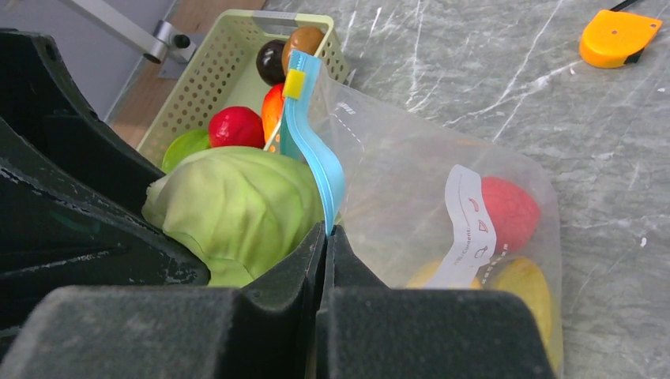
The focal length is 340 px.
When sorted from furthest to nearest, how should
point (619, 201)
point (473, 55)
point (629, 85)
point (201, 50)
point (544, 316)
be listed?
1. point (201, 50)
2. point (473, 55)
3. point (629, 85)
4. point (619, 201)
5. point (544, 316)

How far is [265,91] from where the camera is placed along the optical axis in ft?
1.720

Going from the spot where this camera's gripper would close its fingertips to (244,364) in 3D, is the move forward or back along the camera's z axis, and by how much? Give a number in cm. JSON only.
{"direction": "back", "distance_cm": 11.2}

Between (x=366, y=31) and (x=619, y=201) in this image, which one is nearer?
(x=619, y=201)

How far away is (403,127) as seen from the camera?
41.0 centimetres

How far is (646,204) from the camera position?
297mm

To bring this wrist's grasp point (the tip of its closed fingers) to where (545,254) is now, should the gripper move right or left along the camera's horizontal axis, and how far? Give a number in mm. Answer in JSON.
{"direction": "right", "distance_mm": 189}

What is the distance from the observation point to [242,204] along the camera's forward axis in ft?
0.456

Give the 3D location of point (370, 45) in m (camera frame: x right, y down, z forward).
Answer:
(0.042, -0.202, 0.484)

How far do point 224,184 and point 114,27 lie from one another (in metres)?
0.515

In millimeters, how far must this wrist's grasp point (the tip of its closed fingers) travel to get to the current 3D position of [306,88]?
74

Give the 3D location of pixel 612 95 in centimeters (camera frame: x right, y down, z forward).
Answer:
(27.2, -9.2, 34.0)

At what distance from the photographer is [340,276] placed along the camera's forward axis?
86 millimetres

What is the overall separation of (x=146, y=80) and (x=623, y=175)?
743mm

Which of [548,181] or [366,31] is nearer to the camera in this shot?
[548,181]

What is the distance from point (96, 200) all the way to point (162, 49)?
20.93 inches

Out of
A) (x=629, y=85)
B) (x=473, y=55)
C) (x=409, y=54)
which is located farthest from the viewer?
(x=409, y=54)

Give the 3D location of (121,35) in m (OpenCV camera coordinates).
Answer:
(-0.334, -0.232, 0.515)

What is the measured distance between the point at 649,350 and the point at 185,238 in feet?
1.126

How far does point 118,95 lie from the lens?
0.720 metres

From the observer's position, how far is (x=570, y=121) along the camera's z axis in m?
0.347

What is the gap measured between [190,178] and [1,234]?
6.4 centimetres

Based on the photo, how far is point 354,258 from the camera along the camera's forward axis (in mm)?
101

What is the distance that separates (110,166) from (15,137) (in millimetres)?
55

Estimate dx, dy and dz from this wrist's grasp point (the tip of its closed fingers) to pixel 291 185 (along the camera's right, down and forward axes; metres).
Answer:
(-0.016, -0.020, 0.002)

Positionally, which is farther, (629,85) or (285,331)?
(629,85)

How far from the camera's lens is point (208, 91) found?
52.0 centimetres
